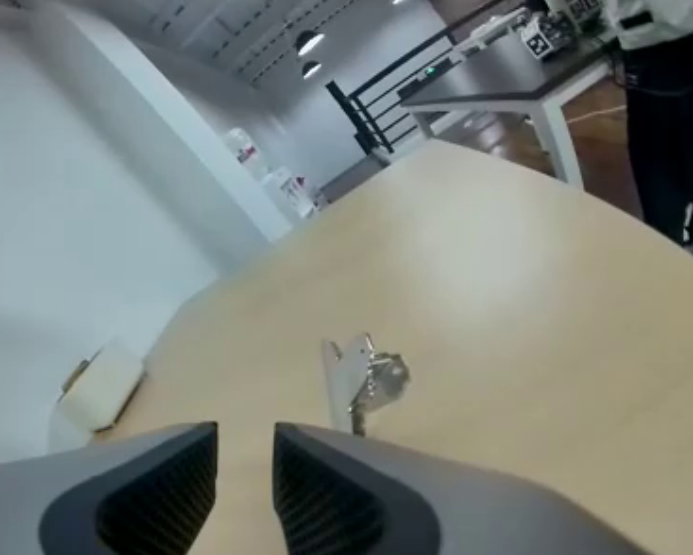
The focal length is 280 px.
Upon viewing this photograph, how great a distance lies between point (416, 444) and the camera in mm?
183

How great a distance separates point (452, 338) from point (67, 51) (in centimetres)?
175.9

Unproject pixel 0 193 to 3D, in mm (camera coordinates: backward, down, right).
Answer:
(-379, -247, -901)

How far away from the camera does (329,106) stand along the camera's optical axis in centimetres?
477.8

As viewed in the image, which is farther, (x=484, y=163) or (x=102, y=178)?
(x=102, y=178)

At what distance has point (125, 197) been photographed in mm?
858

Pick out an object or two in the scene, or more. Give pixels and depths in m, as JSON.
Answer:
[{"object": "small box", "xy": [101, 387], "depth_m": 0.410}]

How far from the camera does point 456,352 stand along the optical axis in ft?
0.75

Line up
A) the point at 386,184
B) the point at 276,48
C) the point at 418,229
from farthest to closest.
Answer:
the point at 276,48
the point at 386,184
the point at 418,229

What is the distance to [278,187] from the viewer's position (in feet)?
6.14

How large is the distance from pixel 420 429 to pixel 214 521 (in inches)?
7.19

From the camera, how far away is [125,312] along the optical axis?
2.216 feet

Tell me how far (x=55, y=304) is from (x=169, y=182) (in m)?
0.83

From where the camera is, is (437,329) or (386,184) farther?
(386,184)

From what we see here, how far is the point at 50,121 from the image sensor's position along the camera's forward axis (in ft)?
1.97

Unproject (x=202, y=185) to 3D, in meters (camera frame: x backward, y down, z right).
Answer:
(-1.149, -0.430, -0.630)

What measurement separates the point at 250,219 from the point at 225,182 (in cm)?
21.9

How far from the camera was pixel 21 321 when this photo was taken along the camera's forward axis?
366 mm
